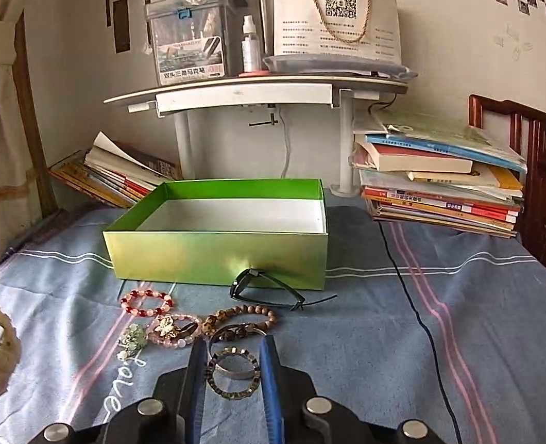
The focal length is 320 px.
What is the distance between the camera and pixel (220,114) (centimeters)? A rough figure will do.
70 cm
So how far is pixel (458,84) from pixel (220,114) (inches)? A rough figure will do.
23 in
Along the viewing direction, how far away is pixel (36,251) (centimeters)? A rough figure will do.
47 cm
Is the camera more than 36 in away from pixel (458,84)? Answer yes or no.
No
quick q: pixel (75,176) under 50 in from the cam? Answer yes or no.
Yes
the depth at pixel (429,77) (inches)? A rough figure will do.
24 in
